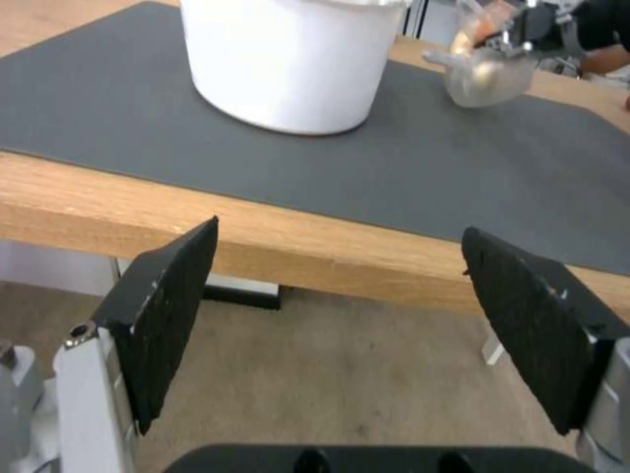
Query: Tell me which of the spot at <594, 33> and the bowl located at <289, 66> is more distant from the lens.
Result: the spot at <594, 33>
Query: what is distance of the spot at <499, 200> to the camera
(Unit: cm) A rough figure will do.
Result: 29 centimeters
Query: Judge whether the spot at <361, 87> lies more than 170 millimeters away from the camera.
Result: yes
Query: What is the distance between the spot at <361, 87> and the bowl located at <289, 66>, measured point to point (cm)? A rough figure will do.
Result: 8 centimeters
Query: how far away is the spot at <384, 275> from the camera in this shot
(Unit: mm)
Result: 207 millimeters
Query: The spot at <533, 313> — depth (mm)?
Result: 91 millimeters
